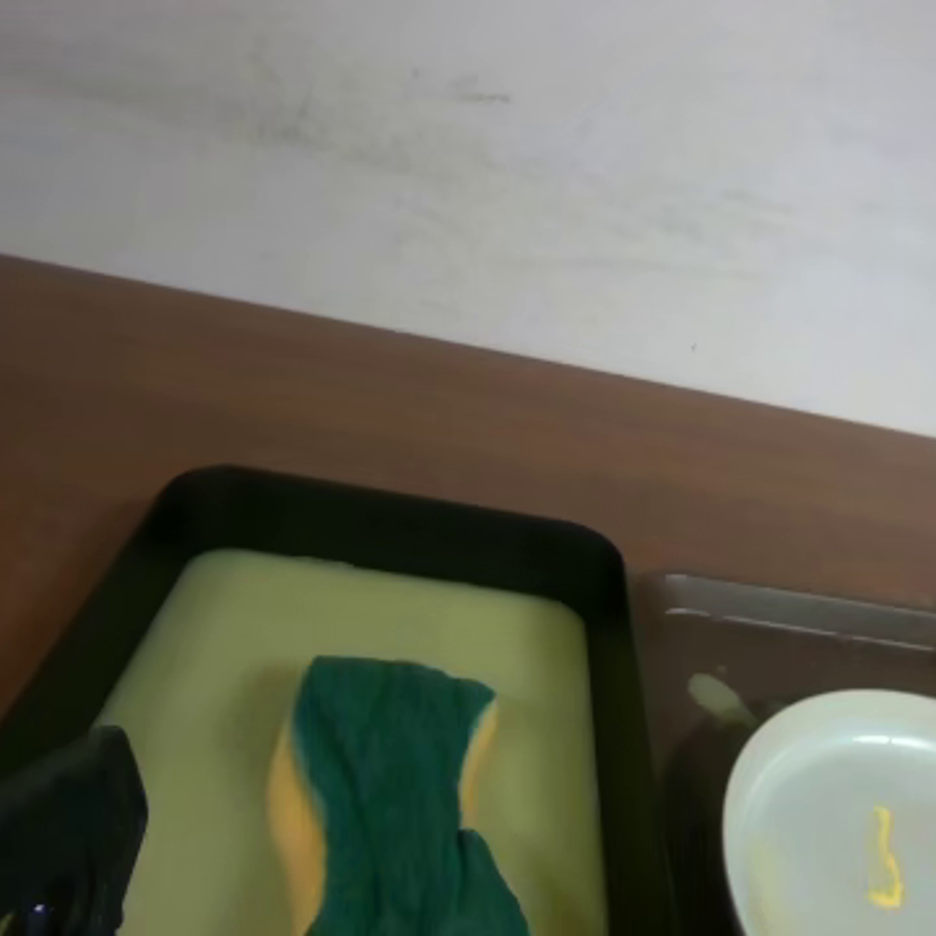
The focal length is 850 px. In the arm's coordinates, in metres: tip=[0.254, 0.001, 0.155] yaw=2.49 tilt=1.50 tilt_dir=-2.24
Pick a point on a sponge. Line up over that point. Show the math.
Sponge: pixel (380, 752)
Where the gripper would land: below the image
Error right in the image ≈ -0.026 m
Error up in the image ≈ 0.116 m
Image right, in the arm's axes = (cos(yaw), sin(yaw)) = (cos(2.49), sin(2.49)) = (-0.795, 0.606)
Image up, in the arm's axes = (-sin(yaw), cos(yaw)) = (-0.606, -0.795)
Move = error right × image right + error up × image up = -0.026 × (-0.795, 0.606) + 0.116 × (-0.606, -0.795) = (-0.050, -0.108) m
Target = tip + move = (0.254, 0.001) + (-0.050, -0.108) = (0.204, -0.107) m
Length of the move = √((-0.050)² + (-0.108)²) = 0.119 m
Lined up before the move (within 0.02 m)? 0.119 ≥ 0.02, so no
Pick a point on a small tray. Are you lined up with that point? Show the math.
Small tray: pixel (755, 648)
Where the gripper would land: below the image
Error right in the image ≈ 0.130 m
Error up in the image ≈ 0.232 m
Image right, in the arm's axes = (cos(yaw), sin(yaw)) = (cos(2.49), sin(2.49)) = (-0.795, 0.606)
Image up, in the arm's axes = (-sin(yaw), cos(yaw)) = (-0.606, -0.795)
Move = error right × image right + error up × image up = 0.130 × (-0.795, 0.606) + 0.232 × (-0.606, -0.795) = (-0.244, -0.106) m
Target = tip + move = (0.254, 0.001) + (-0.244, -0.106) = (0.010, -0.105) m
Length of the move = √((-0.244)² + (-0.106)²) = 0.266 m
Lined up (within 0.02 m)? 0.266 ≥ 0.02, so no
